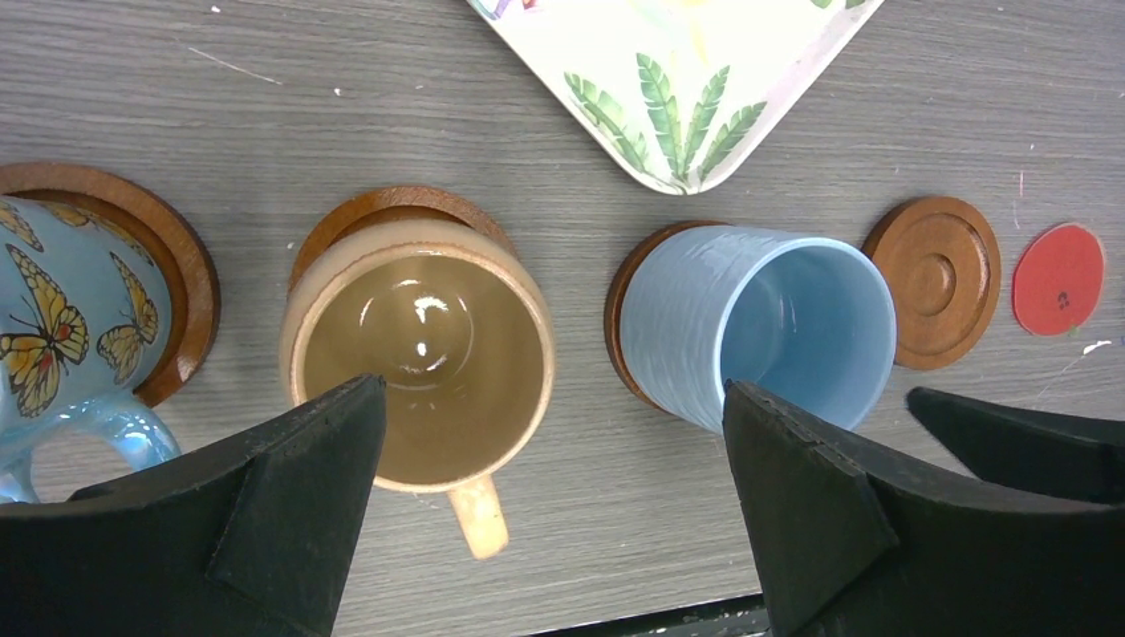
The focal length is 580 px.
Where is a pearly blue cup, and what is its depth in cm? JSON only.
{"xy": [759, 305], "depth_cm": 31.9}
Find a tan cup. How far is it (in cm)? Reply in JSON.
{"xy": [415, 308], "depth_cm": 26.5}
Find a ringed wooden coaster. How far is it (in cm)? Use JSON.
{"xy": [931, 246], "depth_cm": 35.5}
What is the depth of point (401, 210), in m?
0.26
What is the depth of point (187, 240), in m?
0.24
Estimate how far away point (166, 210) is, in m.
0.24
